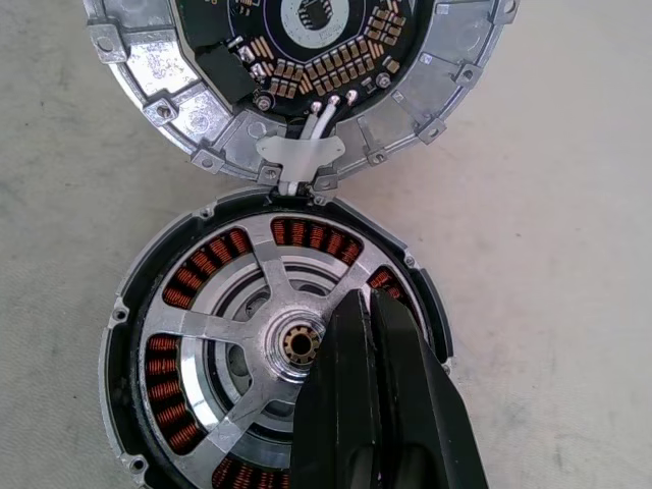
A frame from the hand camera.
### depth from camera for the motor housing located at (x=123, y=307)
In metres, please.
0.095m

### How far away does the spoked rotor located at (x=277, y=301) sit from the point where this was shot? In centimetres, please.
10.0cm

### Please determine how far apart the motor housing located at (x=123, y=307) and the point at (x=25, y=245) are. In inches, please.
1.8in

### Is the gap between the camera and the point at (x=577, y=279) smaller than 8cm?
No

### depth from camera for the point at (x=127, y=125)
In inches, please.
5.3in

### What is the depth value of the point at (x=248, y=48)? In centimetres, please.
9.4cm

